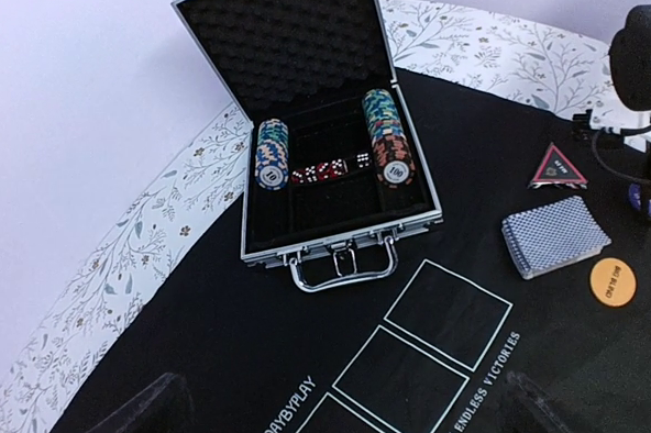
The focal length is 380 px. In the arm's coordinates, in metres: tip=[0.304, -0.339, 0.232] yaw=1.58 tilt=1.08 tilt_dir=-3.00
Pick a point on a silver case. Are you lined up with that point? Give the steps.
Silver case: pixel (383, 235)
Spot straight below the gripper: (407, 426)
Offset right in the image ≈ -0.009 m
Offset up in the image ≈ 0.173 m
Image right, in the arm's axes = (cos(yaw), sin(yaw)) = (cos(1.58), sin(1.58)) = (-0.009, 1.000)
Image up, in the arm's axes = (-sin(yaw), cos(yaw)) = (-1.000, -0.009)
Move = offset right × image right + offset up × image up = -0.009 × (-0.009, 1.000) + 0.173 × (-1.000, -0.009) = (-0.173, -0.011) m
Goal = tip + move = (0.304, -0.339) + (-0.173, -0.011) = (0.131, -0.350) m
Distance to move = √((-0.173)² + (-0.011)²) = 0.173 m
Lined up (within 0.02 m)? 0.173 ≥ 0.02, so no
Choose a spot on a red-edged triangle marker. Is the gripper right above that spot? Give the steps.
Red-edged triangle marker: pixel (556, 170)
Spot straight below the gripper: (407, 426)
Offset right in the image ≈ 0.184 m
Offset up in the image ≈ 0.228 m
Image right, in the arm's axes = (cos(yaw), sin(yaw)) = (cos(1.58), sin(1.58)) = (-0.009, 1.000)
Image up, in the arm's axes = (-sin(yaw), cos(yaw)) = (-1.000, -0.009)
Move = offset right × image right + offset up × image up = 0.184 × (-0.009, 1.000) + 0.228 × (-1.000, -0.009) = (-0.230, 0.182) m
Goal = tip + move = (0.304, -0.339) + (-0.230, 0.182) = (0.074, -0.157) m
Distance to move = √((-0.230)² + 0.182²) = 0.293 m
Lined up (within 0.02 m)? 0.293 ≥ 0.02, so no
